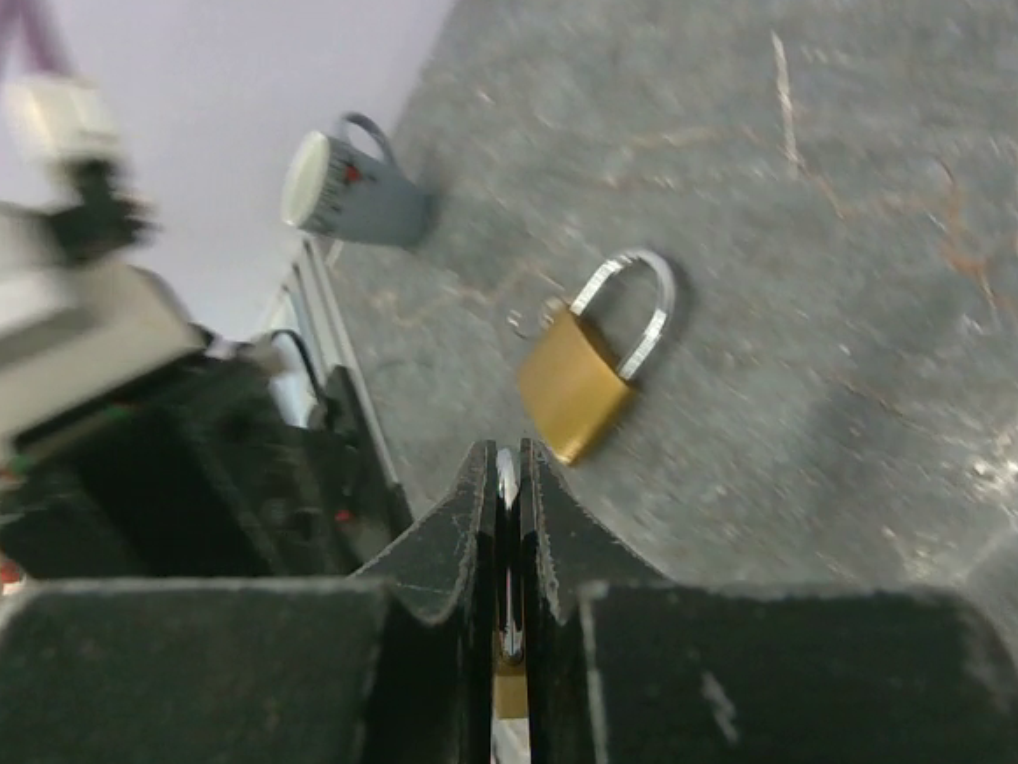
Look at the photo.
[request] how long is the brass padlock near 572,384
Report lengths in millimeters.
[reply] around 101 mm
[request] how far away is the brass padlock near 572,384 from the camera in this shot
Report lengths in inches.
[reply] around 12.7 in
